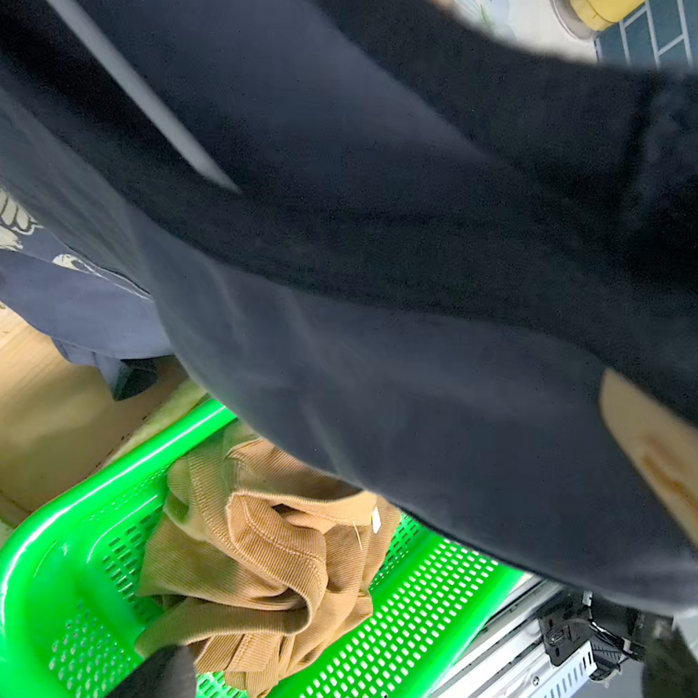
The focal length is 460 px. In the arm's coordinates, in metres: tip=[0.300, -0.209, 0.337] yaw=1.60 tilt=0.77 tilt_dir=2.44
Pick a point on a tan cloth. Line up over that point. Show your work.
Tan cloth: pixel (266, 543)
Where the gripper would land: (211, 495)
Error right in the picture: about 0.033 m
Error up in the picture: about -0.029 m
Picture right, in the arm's axes = (cos(yaw), sin(yaw)) = (cos(1.60), sin(1.60)) = (-0.029, 1.000)
Picture up, in the arm's axes = (-sin(yaw), cos(yaw)) = (-1.000, -0.029)
Move = error right * picture right + error up * picture up = 0.033 * (-0.029, 1.000) + (-0.029) * (-1.000, -0.029) = (0.028, 0.034) m
New position = tip + move = (0.300, -0.209) + (0.028, 0.034) = (0.328, -0.175) m
Distance to move = sqrt(0.028^2 + 0.034^2) = 0.044 m
Lined up before moving (within 0.02 m)? 0.044 >= 0.02, so no
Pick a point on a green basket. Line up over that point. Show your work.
Green basket: pixel (64, 618)
Where the gripper would land: (211, 495)
Error right in the picture: about -0.075 m
Error up in the picture: about -0.068 m
Picture right, in the arm's axes = (cos(yaw), sin(yaw)) = (cos(1.60), sin(1.60)) = (-0.029, 1.000)
Picture up, in the arm's axes = (-sin(yaw), cos(yaw)) = (-1.000, -0.029)
Move = error right * picture right + error up * picture up = -0.075 * (-0.029, 1.000) + (-0.068) * (-1.000, -0.029) = (0.070, -0.073) m
New position = tip + move = (0.300, -0.209) + (0.070, -0.073) = (0.370, -0.282) m
Distance to move = sqrt(0.070^2 + (-0.073)^2) = 0.101 m
Lined up before moving (within 0.02 m)? 0.101 >= 0.02, so no
